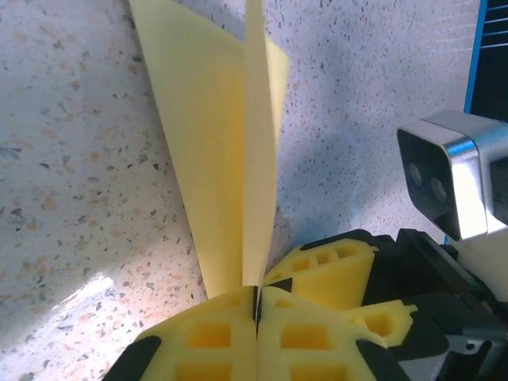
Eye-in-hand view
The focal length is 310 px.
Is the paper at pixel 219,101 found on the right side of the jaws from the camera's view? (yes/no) no
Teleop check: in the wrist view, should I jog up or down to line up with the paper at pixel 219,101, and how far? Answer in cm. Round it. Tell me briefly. Estimate: 5 cm up.
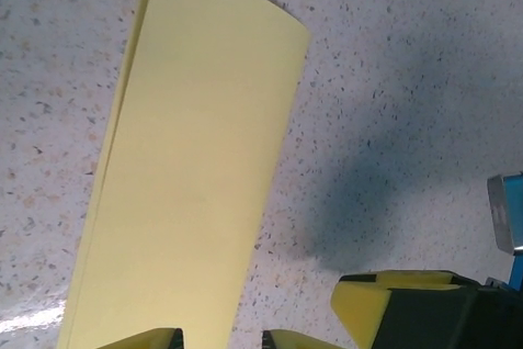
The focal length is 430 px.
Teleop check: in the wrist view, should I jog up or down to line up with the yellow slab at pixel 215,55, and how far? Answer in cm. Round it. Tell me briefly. Estimate: 4 cm up.
